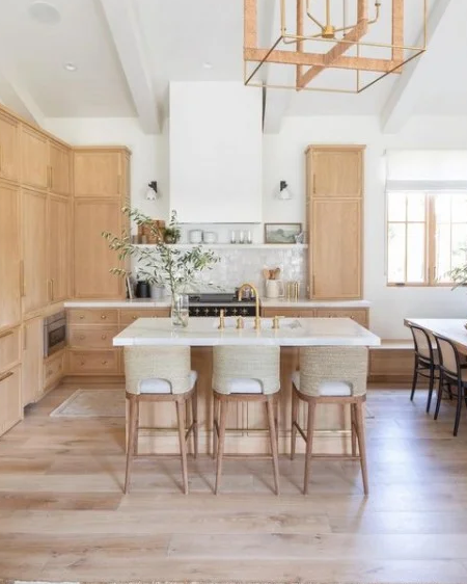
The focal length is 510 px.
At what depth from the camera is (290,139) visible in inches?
249

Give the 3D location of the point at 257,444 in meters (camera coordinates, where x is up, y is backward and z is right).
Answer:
(-1.07, -3.59, 0.17)

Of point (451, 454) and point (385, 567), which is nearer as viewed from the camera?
point (385, 567)

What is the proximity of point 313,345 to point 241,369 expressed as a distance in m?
0.51

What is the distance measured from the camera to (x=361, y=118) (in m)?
6.30

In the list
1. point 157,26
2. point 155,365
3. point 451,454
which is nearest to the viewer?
point 155,365

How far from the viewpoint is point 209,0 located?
179 inches

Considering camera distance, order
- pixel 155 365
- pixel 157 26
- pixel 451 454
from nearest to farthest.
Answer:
1. pixel 155 365
2. pixel 451 454
3. pixel 157 26

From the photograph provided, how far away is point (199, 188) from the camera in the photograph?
229 inches

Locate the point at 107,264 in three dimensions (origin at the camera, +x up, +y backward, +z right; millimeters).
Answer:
(318, -5923, -1461)

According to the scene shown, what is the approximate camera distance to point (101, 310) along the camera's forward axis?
18.6 feet

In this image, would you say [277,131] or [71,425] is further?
[277,131]

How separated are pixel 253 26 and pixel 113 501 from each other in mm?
2617

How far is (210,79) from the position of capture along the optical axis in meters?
5.71

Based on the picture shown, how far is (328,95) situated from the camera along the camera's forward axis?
19.4 ft

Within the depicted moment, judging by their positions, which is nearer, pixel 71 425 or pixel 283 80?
pixel 71 425

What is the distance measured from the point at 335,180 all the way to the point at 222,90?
164 cm

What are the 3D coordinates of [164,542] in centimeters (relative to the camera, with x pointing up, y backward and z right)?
(-126, -256, -35)

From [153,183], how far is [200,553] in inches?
182

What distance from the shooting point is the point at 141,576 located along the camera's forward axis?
2298 millimetres

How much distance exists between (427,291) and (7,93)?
5318mm

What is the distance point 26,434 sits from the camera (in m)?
4.09

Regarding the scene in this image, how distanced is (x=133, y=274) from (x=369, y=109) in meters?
3.50
